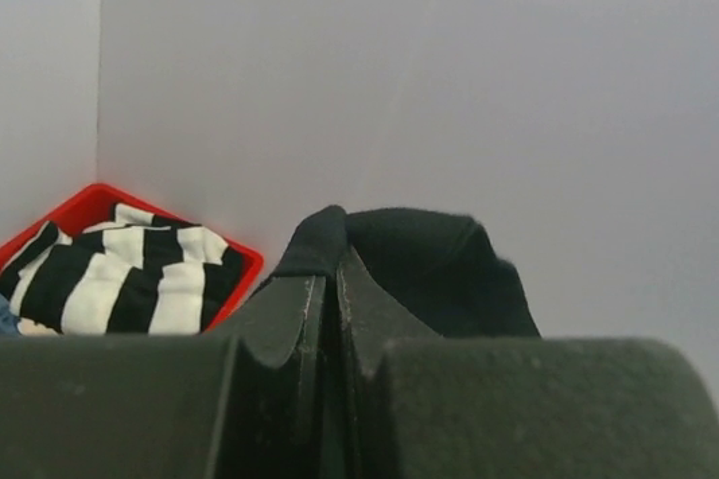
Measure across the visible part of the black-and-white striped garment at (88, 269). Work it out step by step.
Actual size: about 29.5 cm
Opposite edges: (3, 271), (242, 267)
Apparent size = sqrt((242 - 3)^2 + (271 - 267)^2) = 239 px
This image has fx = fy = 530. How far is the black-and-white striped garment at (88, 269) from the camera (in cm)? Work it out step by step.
Distance = focal length * actual size / apparent size = 530 * 29.5 / 239 = 65.4 cm
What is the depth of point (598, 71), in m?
0.52
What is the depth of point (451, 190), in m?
0.62
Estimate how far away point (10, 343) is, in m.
0.03
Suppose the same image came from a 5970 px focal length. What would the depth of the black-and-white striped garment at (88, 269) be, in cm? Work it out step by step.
Distance = focal length * actual size / apparent size = 5970 * 29.5 / 239 = 736.9 cm
